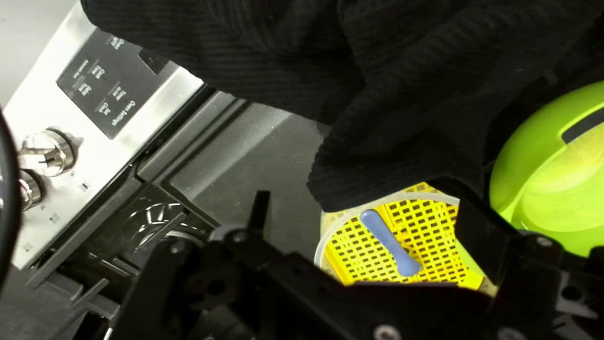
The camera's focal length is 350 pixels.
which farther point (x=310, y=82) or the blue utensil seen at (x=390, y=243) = blue utensil seen at (x=390, y=243)
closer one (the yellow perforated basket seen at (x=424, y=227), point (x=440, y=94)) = point (x=440, y=94)
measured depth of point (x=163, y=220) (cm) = 42.8
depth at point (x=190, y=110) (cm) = 35.1
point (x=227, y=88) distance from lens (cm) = 30.4
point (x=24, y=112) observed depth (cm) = 36.7
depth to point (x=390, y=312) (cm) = 7.8
